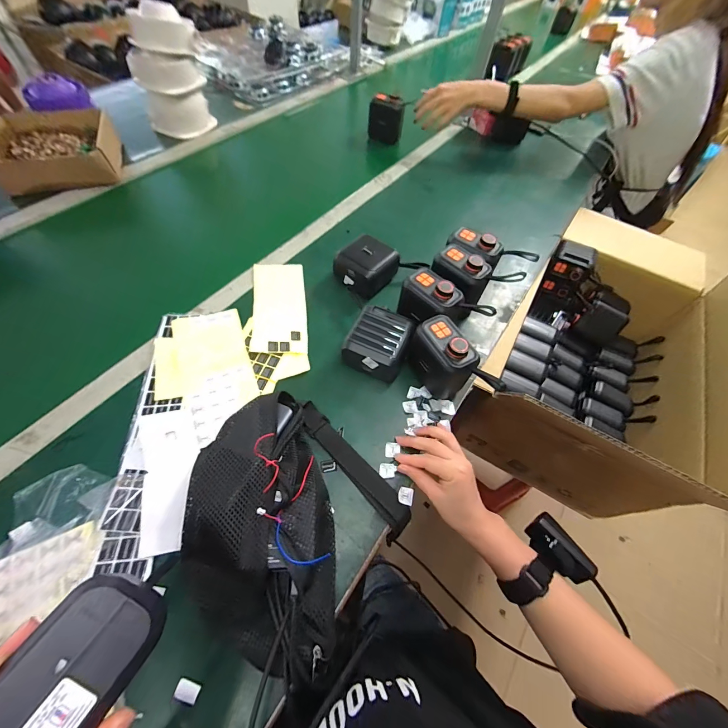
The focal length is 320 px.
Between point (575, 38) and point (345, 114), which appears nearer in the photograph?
point (345, 114)

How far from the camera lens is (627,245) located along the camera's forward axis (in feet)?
2.818

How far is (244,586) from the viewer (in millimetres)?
320

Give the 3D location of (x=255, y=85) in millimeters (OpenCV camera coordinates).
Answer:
(-324, -832, 943)

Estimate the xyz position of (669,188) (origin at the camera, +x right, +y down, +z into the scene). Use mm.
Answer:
(977, -561, 1013)

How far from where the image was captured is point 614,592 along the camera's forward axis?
3.553 ft

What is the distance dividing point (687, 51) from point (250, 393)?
1195 mm

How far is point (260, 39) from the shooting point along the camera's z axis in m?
1.090

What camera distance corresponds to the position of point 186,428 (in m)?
0.401

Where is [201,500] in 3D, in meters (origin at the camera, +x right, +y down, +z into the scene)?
(-0.171, 0.144, 0.333)

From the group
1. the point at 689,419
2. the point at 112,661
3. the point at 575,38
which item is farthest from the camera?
the point at 575,38

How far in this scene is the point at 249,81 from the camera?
946 mm

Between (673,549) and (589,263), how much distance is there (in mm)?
989

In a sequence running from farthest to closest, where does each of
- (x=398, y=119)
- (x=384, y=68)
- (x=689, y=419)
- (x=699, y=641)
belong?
(x=384, y=68) → (x=699, y=641) → (x=398, y=119) → (x=689, y=419)

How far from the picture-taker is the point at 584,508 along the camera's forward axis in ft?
2.135

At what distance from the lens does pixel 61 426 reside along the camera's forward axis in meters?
0.406

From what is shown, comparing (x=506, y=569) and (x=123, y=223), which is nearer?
(x=506, y=569)

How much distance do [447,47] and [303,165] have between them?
106.3cm

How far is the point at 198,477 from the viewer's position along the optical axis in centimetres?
34.5

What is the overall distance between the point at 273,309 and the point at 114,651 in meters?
0.430

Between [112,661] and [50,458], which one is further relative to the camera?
[50,458]

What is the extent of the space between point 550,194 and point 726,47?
0.551 meters

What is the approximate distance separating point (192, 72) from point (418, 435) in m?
0.967
